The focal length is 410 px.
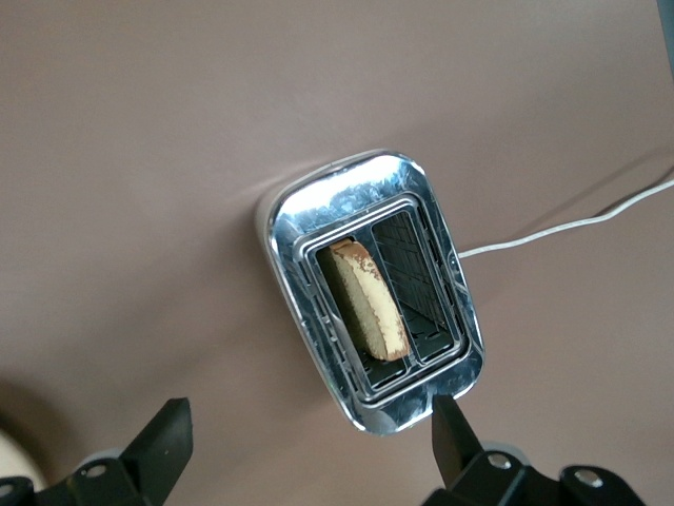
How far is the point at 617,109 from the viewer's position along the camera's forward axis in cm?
60.4

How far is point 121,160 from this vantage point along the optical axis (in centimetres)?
43.9

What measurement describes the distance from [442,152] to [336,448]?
1.399ft

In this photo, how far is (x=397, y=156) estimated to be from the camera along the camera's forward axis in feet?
1.111

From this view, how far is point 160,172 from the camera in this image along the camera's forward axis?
45.1 cm

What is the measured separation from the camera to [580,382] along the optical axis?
65.9cm

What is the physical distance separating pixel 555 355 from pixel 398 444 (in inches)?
11.22

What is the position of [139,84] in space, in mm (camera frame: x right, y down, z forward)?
(-214, -182, 433)

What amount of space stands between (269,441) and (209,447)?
7.5cm

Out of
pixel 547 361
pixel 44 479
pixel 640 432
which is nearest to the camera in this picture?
pixel 44 479

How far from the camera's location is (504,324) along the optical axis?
23.79 inches

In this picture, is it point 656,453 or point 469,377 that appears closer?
point 469,377

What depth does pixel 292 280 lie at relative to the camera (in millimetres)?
326

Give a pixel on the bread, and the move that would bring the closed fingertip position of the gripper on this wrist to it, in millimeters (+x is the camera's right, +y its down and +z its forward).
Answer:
(365,298), offset (31, -26, 150)

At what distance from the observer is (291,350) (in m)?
0.521

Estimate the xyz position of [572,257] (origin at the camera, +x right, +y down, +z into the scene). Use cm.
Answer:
(35.6, 0.5, 62.0)

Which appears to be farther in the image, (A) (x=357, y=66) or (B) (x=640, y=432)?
(B) (x=640, y=432)

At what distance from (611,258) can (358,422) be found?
520mm
